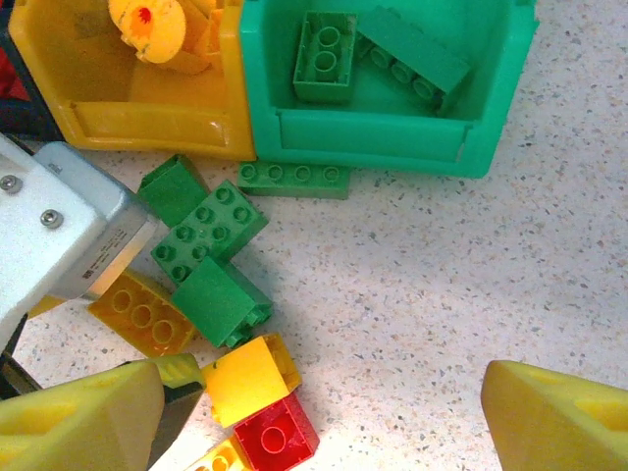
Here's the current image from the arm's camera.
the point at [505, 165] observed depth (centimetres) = 21.7
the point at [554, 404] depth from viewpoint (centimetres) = 6.8
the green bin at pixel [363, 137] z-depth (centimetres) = 19.2
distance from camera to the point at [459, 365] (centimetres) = 20.4
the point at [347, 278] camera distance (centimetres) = 22.2
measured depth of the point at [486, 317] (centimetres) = 20.6
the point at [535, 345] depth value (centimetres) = 19.9
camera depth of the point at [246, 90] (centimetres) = 18.7
